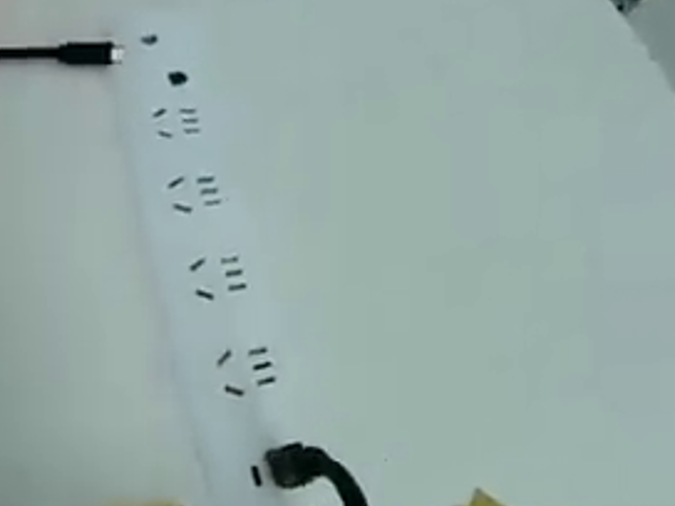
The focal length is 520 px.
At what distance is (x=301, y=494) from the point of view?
192 millimetres

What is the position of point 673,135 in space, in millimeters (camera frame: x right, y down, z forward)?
(359, -124, 466)

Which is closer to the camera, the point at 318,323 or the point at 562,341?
the point at 318,323

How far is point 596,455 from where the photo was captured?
0.254m

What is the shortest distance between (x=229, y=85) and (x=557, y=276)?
0.718 feet

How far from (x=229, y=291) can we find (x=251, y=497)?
0.282 feet

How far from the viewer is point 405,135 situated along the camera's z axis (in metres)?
0.298

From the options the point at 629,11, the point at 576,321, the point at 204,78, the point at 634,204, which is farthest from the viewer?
the point at 629,11

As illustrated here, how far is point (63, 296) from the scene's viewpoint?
0.190m

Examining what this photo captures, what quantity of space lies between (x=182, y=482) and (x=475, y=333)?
0.513 feet

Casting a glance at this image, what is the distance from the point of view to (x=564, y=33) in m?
0.454

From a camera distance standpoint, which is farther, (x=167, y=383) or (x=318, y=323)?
(x=318, y=323)

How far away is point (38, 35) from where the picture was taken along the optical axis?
0.772ft

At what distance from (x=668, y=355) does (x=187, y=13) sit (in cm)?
38.9

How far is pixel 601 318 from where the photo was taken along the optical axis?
0.981 ft

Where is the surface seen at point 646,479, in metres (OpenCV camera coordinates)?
(0.192, 0.139, 0.261)

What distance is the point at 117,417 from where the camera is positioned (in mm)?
179

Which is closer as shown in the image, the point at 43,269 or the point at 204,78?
the point at 43,269

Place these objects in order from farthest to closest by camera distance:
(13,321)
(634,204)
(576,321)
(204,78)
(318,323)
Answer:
(634,204) > (576,321) > (204,78) > (318,323) > (13,321)

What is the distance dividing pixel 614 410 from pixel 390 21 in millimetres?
296

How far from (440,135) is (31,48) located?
0.240 meters

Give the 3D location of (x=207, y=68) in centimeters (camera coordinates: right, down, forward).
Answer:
(-7.0, -10.0, 26.6)

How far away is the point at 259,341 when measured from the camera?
0.701 ft
